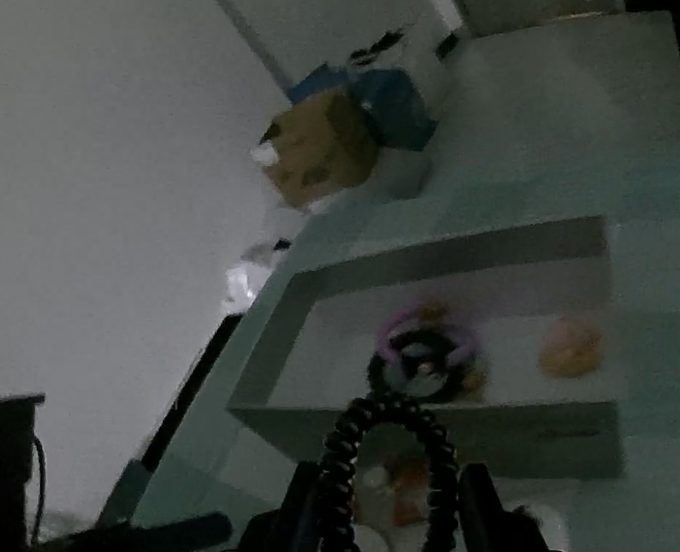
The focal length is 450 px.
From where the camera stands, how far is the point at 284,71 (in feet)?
4.503

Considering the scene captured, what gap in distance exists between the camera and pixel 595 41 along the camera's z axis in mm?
1498

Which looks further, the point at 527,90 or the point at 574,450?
the point at 527,90

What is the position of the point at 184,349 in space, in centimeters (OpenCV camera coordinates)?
(-39.5, 17.4, 109.4)

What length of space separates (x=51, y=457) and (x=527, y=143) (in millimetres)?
1426

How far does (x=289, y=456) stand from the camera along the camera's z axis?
24.9 cm

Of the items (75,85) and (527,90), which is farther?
(527,90)

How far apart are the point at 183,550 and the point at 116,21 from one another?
1198 mm

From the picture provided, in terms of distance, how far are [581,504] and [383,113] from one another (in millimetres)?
1277

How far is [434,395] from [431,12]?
2373mm

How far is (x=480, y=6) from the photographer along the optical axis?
2.035 m

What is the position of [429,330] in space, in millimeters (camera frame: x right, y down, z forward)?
(49, 29, 244)

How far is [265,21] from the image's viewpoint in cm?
130.9

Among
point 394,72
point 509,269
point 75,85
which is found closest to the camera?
point 509,269

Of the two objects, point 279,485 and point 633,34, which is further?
point 633,34

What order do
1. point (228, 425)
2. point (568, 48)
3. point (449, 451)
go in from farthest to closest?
point (568, 48), point (228, 425), point (449, 451)

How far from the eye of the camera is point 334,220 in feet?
1.416

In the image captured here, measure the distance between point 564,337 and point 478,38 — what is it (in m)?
2.442

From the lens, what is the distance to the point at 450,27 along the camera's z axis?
7.210 ft

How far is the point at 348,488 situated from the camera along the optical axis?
10.1 centimetres

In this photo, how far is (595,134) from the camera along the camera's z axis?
1.029m

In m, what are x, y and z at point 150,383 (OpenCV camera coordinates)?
(-0.467, 0.242, 1.020)

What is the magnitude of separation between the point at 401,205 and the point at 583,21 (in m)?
2.117
